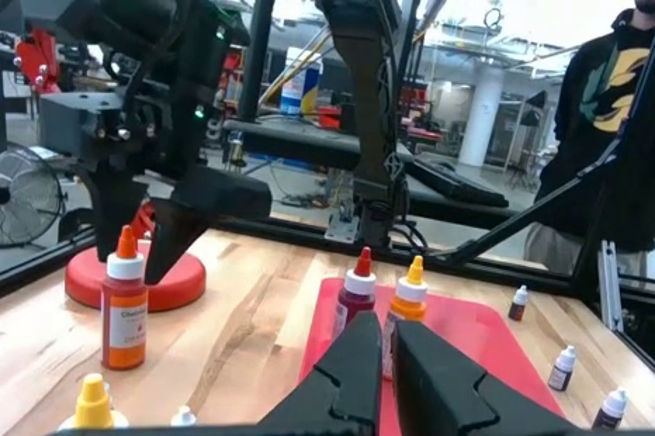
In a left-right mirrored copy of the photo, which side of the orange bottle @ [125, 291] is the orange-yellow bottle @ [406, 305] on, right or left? Left.
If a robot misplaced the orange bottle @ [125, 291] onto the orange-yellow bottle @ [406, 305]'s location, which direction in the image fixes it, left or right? Left.
